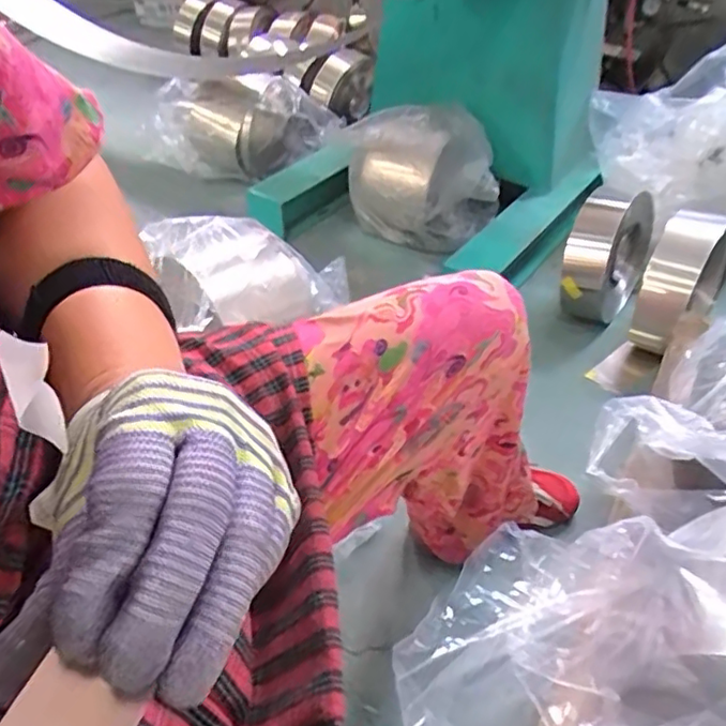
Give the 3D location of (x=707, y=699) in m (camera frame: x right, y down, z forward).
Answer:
(0.197, 0.193, 0.366)

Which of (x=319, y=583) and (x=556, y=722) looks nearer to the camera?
(x=319, y=583)

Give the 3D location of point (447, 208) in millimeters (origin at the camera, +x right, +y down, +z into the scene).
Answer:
(178, -327, 1352)

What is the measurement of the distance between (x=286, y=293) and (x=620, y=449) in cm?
49.5

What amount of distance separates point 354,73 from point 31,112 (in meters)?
1.600

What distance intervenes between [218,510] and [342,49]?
1.927 metres

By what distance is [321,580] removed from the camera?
354mm

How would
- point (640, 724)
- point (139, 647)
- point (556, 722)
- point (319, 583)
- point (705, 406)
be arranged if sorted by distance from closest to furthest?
1. point (139, 647)
2. point (319, 583)
3. point (640, 724)
4. point (556, 722)
5. point (705, 406)

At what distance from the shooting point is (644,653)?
0.412 meters

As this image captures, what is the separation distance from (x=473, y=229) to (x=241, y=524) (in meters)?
1.215

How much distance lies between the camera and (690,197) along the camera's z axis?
1.170 metres

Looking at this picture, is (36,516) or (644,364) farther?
(644,364)

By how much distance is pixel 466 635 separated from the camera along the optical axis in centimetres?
54.6

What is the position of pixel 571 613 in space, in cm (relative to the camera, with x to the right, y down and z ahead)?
(18.2, 21.9, 55.9)

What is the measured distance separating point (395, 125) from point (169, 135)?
0.621 meters

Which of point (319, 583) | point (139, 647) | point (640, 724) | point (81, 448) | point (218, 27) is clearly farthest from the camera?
point (218, 27)

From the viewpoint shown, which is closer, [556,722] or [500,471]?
[556,722]

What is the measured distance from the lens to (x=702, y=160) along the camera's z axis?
1.220m

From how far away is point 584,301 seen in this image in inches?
46.43

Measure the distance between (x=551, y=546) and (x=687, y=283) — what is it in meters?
0.635

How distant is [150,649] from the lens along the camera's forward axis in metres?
0.166

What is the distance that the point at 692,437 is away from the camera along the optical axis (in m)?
0.549

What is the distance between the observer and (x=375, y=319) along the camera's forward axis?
466 millimetres
